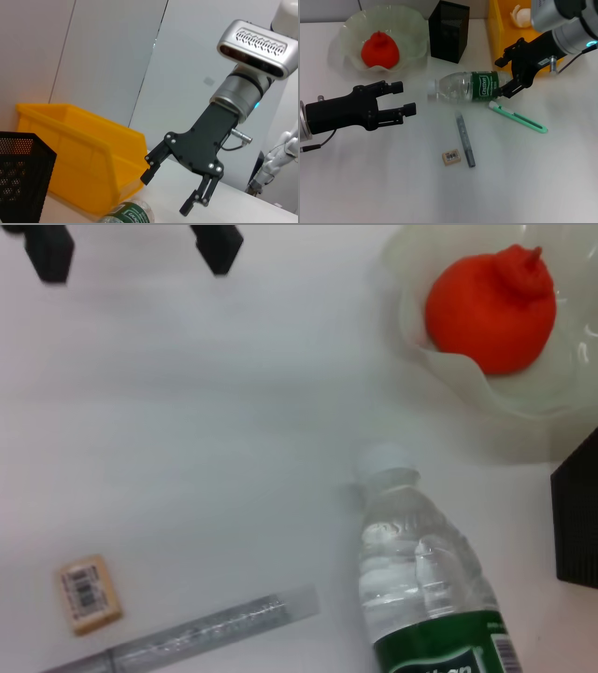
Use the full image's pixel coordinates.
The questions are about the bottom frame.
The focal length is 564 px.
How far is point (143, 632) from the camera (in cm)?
27.1
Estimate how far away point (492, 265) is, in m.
0.371
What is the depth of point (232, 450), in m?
0.333
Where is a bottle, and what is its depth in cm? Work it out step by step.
Pixel: (421, 580)
Edge pixels: (360, 601), (478, 561)
Size in the image = sqrt((478 - 360)^2 + (601 - 561)^2) = 125 px
Physical size: about 5.7 cm
Depth = focal length * physical size / size in the image = 564 * 5.7 / 125 = 25.7 cm
